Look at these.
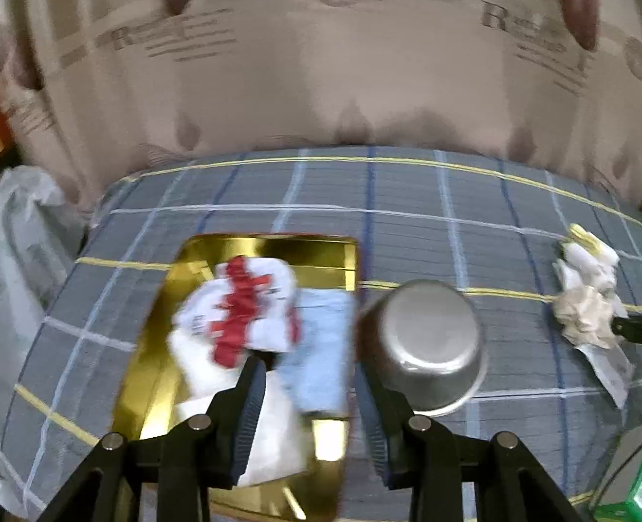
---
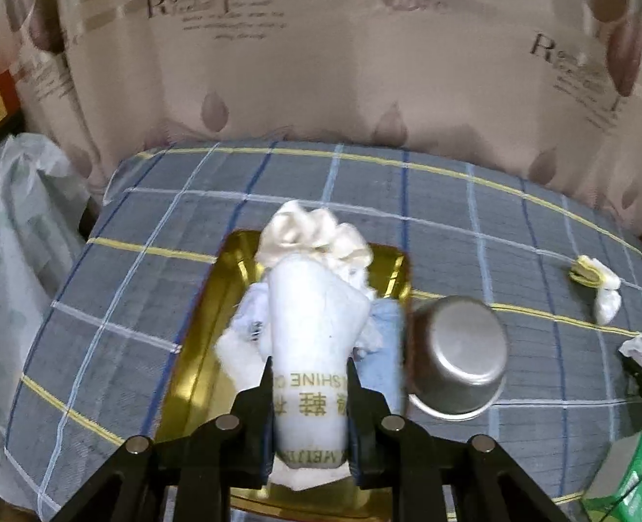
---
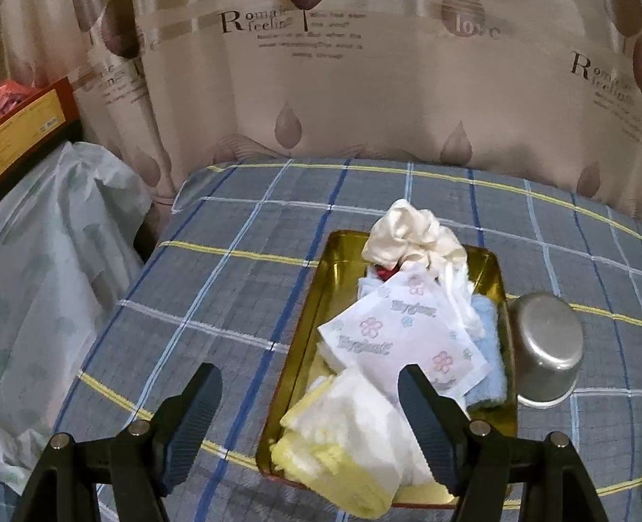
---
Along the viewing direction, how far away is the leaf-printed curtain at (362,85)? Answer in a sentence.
From where the picture was taken, the leaf-printed curtain at (362,85) is about 39.4 centimetres away.

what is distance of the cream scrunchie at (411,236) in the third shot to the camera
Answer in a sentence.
The cream scrunchie at (411,236) in the third shot is at a depth of 25.1 centimetres.

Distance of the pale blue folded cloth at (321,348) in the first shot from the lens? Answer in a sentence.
Looking through the camera, the pale blue folded cloth at (321,348) in the first shot is about 21.0 centimetres away.

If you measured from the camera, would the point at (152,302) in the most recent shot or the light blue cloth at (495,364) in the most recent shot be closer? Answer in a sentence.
Between the point at (152,302) in the most recent shot and the light blue cloth at (495,364) in the most recent shot, the one that comes first in depth is the light blue cloth at (495,364) in the most recent shot.

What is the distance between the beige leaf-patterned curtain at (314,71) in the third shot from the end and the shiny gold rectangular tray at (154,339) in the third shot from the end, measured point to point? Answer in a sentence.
A string stretched from the beige leaf-patterned curtain at (314,71) in the third shot from the end to the shiny gold rectangular tray at (154,339) in the third shot from the end would measure 38.3 centimetres.

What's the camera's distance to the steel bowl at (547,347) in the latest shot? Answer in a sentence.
The distance between the lens and the steel bowl at (547,347) in the latest shot is 19.8 centimetres.

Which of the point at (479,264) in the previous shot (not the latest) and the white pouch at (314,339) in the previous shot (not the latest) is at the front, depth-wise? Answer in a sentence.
Comparing the point at (479,264) in the previous shot (not the latest) and the white pouch at (314,339) in the previous shot (not the latest), the smaller distance from the camera belongs to the white pouch at (314,339) in the previous shot (not the latest).

